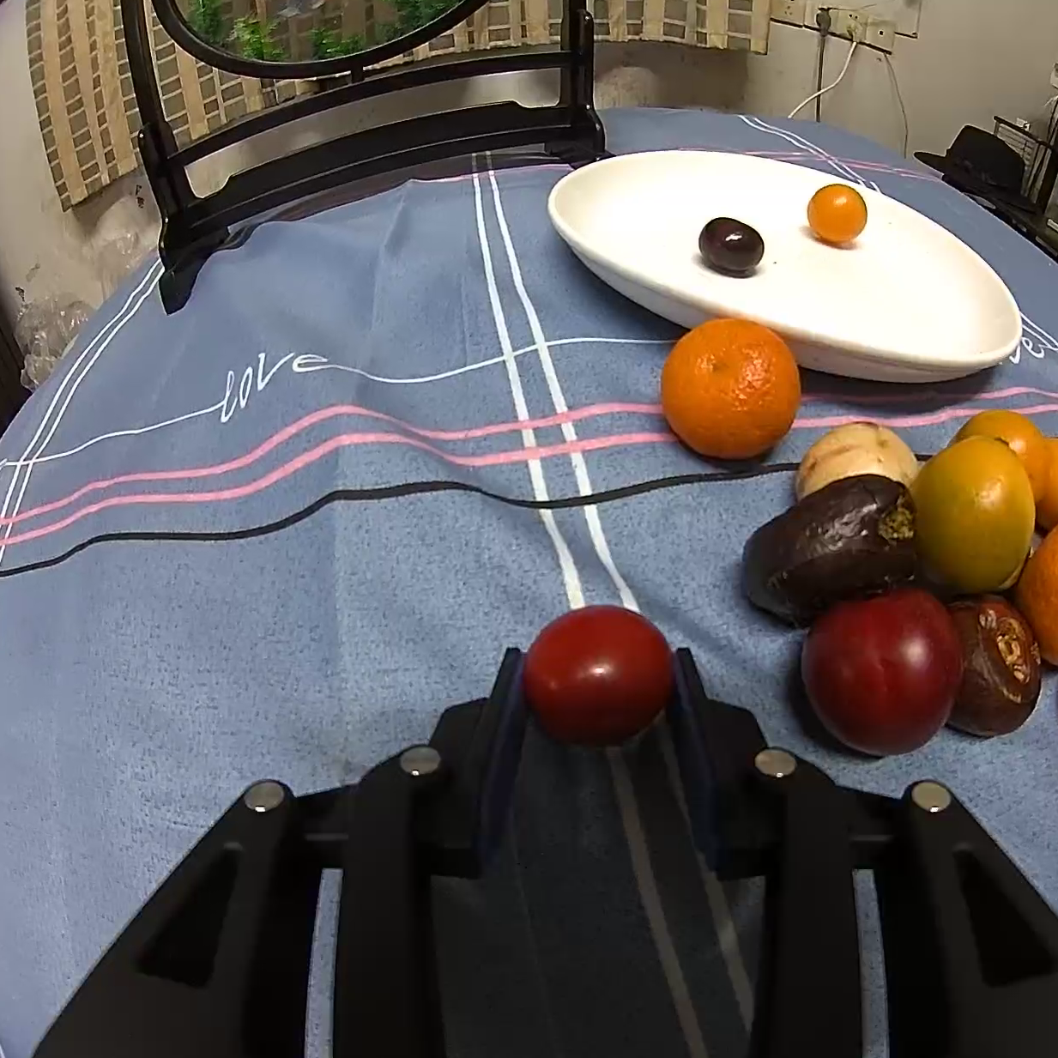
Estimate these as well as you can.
Question: To drag a selection box from the center of the mandarin at pixel (731,388) to the center of the small red tomato at pixel (588,697) in top-origin pixel coordinates, would the y displacement be negative or positive?
A. positive
B. negative
Answer: A.

Question: Applying a synthetic depth-of-field filter focused right near the lens, which would lose less detail, the mandarin at pixel (731,388) or the small red tomato at pixel (588,697)?
A. the small red tomato
B. the mandarin
Answer: A.

